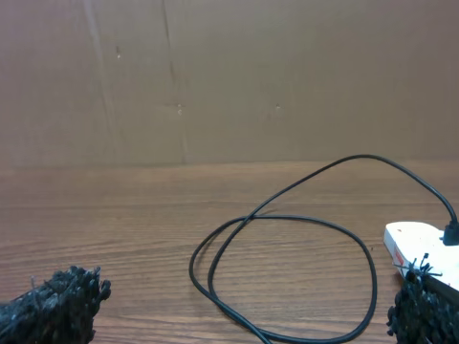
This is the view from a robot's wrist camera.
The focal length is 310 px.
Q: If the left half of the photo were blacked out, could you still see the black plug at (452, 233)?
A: yes
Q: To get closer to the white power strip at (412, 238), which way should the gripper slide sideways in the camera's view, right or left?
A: right
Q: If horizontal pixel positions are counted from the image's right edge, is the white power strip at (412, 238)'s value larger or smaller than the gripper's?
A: smaller
